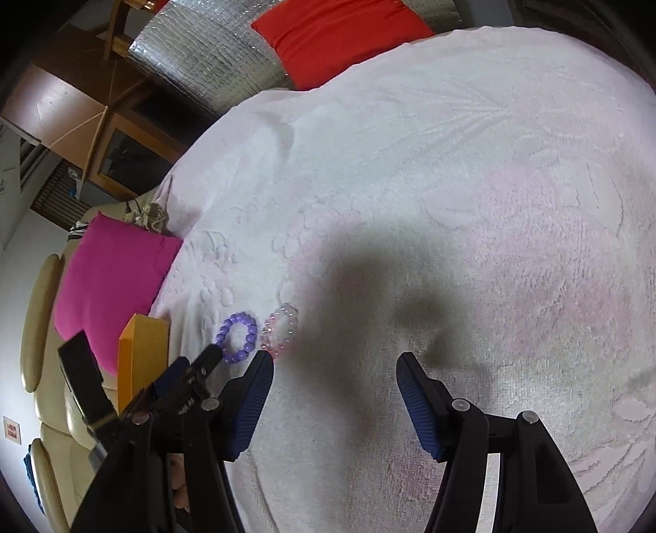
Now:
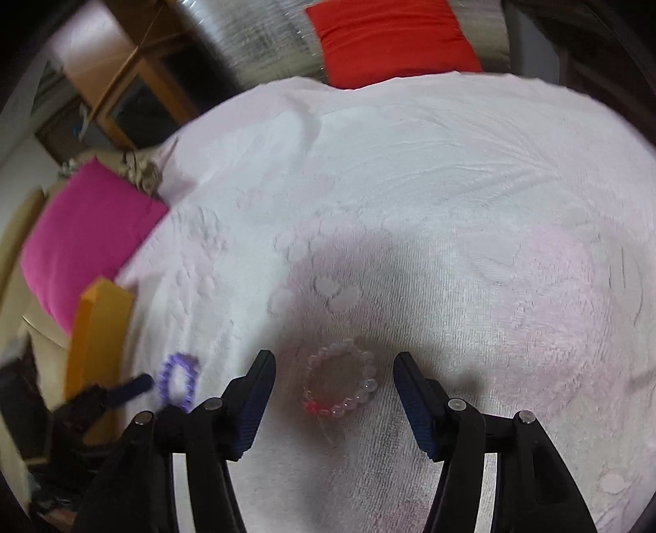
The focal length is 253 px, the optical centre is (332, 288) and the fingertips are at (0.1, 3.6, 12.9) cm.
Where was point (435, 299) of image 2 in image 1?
[404, 255]
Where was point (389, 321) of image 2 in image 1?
[370, 284]
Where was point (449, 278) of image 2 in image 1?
[413, 235]
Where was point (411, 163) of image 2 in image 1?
[371, 145]
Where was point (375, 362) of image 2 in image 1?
[365, 322]
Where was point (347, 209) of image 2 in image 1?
[323, 201]
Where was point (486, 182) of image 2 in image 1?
[436, 141]
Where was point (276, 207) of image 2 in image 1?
[269, 215]
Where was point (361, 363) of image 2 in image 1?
[355, 326]
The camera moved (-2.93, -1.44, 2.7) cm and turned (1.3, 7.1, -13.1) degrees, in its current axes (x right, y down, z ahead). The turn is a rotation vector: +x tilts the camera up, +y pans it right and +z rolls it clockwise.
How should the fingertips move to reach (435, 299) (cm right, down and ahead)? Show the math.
In image 1: (404, 255)
Lens distortion: small
Corrected for the turn = (404, 255) rotated by (-1.3, -7.1, 13.1) degrees = (376, 275)
Parallax in x = 376 - 435 = -59 px
Pixels from centre = 376 - 332 = 44 px
Depth = (focal length * move right - pixels from centre * move ahead) / parallax = (253 * (-2.93) - 44 * 2.7) / (-59) = (-741.29 - 118.8) / (-59) = -860.09 / (-59) = 14.6 cm
Right of the camera ≈ 6.3 cm
Down from the camera ≈ 0.6 cm
From the fingertips = (right, down, depth) - fingertips = (6.3, 0.6, 14.6) - (0.1, 3.6, 12.9) = (6.2, -3.0, 1.7) cm
If I closed now, would that point be between the fingertips? no
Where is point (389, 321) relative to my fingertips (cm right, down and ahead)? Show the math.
In image 1: (370, 284)
Lens distortion: small
Corrected for the turn = (370, 284) rotated by (-1.3, -7.1, 13.1) degrees = (338, 295)
Parallax in x = 338 - 389 = -51 px
Pixels from centre = 338 - 332 = 6 px
Depth = (focal length * move right - pixels from centre * move ahead) / parallax = (253 * (-2.93) - 6 * 2.7) / (-51) = (-741.29 - 16.2) / (-51) = -757.49 / (-51) = 14.9 cm
Right of the camera = (x - centre x) * depth / focal length = (389 - 332) * 14.9 / 253 = 3.4 cm
Down from the camera = (y - centre y) * depth / focal length = (321 - 288) * 14.9 / 253 = 1.9 cm
From the fingertips = (right, down, depth) - fingertips = (3.4, 1.9, 14.9) - (0.1, 3.6, 12.9) = (3.3, -1.7, 2.0) cm
If I closed now, would that point be between the fingertips? no
